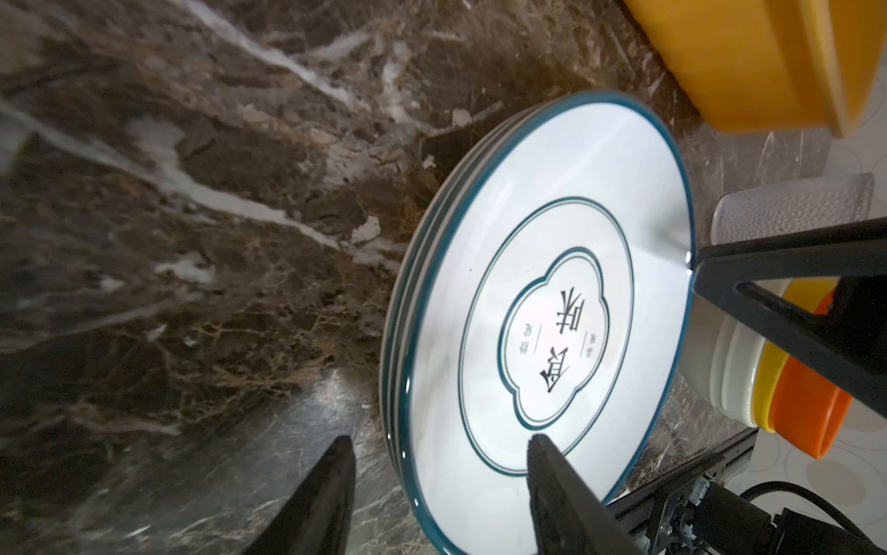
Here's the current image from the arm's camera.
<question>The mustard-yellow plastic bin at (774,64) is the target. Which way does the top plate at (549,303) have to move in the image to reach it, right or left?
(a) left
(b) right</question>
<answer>b</answer>
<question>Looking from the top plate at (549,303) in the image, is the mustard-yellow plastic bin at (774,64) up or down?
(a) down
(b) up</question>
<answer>b</answer>
